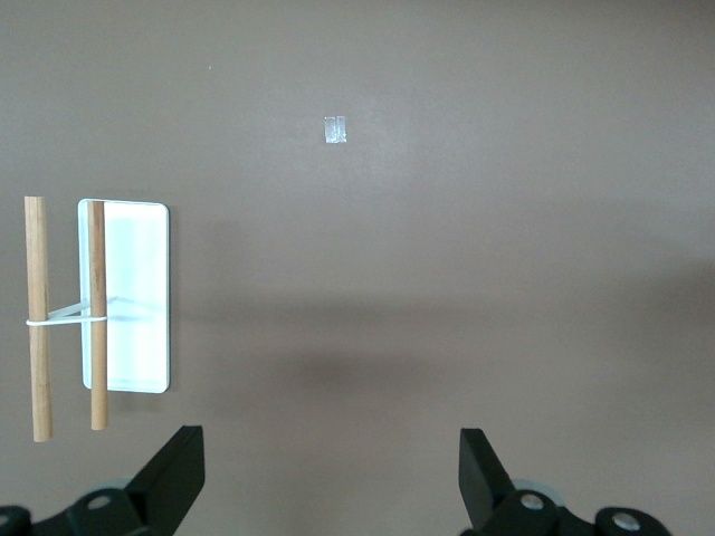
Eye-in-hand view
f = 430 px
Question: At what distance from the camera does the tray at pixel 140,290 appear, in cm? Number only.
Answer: 53.3

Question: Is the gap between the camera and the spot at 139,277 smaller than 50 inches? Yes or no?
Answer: Yes

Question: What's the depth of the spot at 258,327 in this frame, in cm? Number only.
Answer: 54.5

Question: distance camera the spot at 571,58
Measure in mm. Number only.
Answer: 504

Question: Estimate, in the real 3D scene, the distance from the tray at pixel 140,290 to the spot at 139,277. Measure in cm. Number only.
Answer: 1.7

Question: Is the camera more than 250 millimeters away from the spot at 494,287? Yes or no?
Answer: Yes

